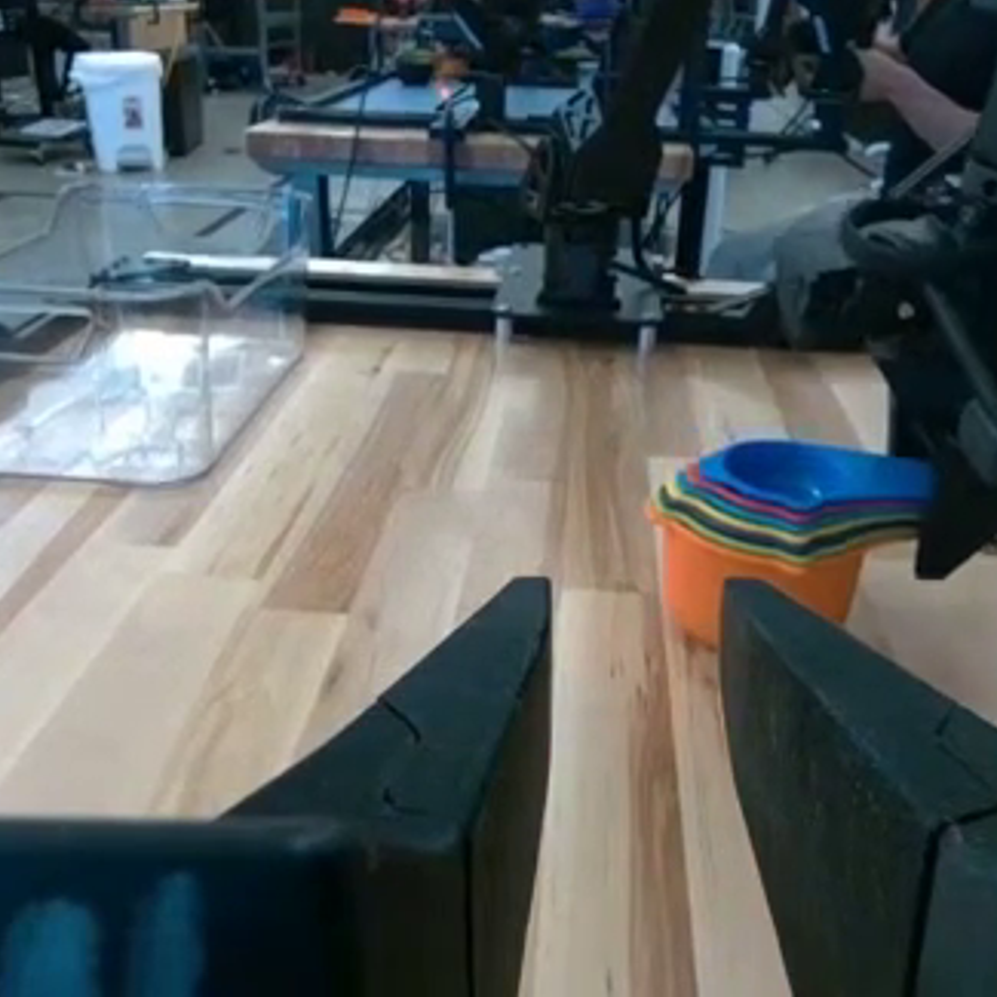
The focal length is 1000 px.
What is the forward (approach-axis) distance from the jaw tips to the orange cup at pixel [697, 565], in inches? roughly 9.6 in
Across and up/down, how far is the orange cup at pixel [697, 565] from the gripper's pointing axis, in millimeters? right 42 mm; down 114 mm
